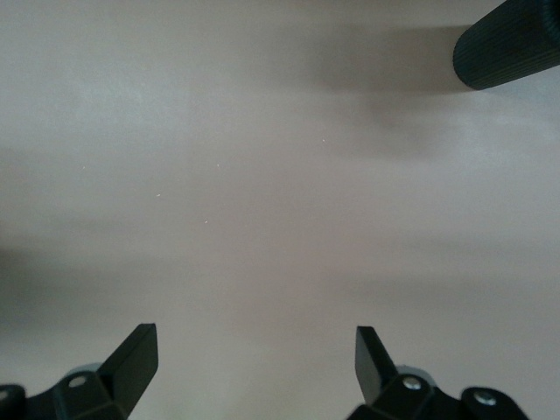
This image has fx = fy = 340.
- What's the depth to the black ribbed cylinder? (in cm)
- ~37.2 cm
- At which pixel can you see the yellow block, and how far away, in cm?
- no yellow block in this image
